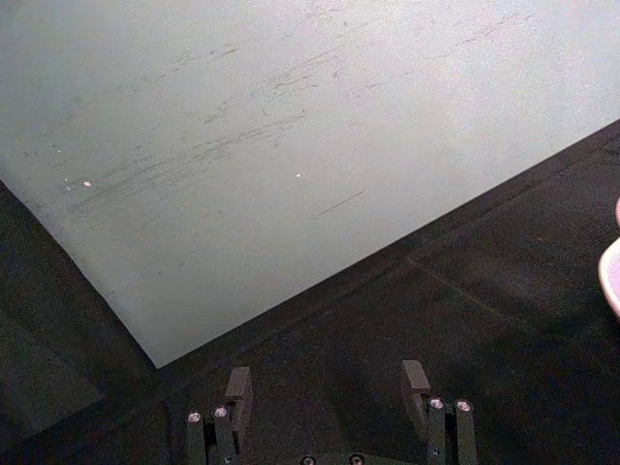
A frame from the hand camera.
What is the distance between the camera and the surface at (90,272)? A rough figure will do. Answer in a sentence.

The camera sees the surface at (90,272) at a depth of 64 cm.

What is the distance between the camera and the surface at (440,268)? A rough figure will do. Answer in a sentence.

The camera sees the surface at (440,268) at a depth of 39 cm.

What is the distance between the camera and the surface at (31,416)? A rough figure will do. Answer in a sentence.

The camera sees the surface at (31,416) at a depth of 52 cm.

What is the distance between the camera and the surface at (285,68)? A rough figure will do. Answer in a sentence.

The camera sees the surface at (285,68) at a depth of 65 cm.

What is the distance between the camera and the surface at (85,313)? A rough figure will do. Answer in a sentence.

The camera sees the surface at (85,313) at a depth of 60 cm.

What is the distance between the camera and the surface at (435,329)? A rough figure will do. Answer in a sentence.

The camera sees the surface at (435,329) at a depth of 33 cm.

